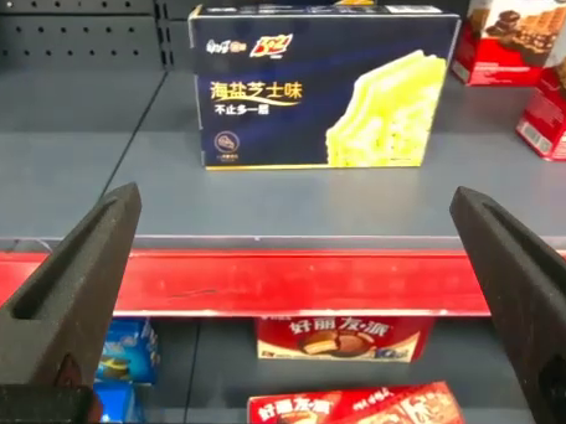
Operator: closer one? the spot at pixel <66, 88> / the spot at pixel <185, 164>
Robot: Looks like the spot at pixel <185, 164>.
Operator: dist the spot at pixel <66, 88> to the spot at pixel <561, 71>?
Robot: Close to 453 millimetres.
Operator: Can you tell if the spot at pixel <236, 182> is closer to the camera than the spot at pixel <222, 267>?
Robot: No.
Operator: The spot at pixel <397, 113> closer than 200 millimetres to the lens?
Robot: No.
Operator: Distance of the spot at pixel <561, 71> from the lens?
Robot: The depth is 311 millimetres.
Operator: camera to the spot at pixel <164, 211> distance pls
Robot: Looks like 272 millimetres.
